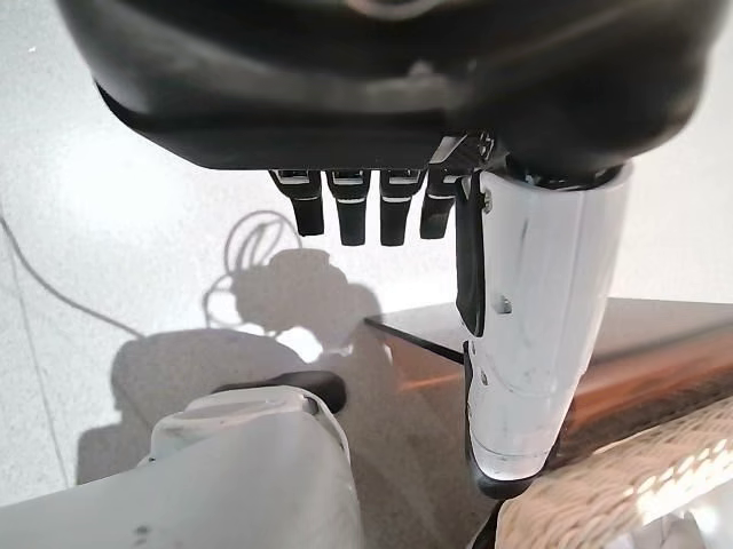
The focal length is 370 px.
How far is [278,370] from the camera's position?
0.50m

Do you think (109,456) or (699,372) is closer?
(699,372)

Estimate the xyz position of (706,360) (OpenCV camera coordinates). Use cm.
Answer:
(22.8, 6.5, 25.6)

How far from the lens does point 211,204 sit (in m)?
0.52

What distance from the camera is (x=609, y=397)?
8.42 inches

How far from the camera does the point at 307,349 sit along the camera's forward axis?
51.8cm

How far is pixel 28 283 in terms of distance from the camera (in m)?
0.45

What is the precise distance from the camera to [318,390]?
496 millimetres

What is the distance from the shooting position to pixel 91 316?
0.46 meters

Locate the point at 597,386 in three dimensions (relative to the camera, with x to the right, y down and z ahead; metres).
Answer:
(0.126, 0.067, 0.212)

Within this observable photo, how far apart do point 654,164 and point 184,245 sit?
931mm

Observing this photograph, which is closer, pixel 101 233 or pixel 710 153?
pixel 101 233

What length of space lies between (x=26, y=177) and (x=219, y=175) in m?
0.22

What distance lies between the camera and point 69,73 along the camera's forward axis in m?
0.50

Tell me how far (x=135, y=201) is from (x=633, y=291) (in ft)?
2.85

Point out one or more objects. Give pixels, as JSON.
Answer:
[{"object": "brown box", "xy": [643, 343]}]

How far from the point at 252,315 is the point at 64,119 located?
13.86 inches

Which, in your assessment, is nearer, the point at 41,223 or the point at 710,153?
the point at 41,223
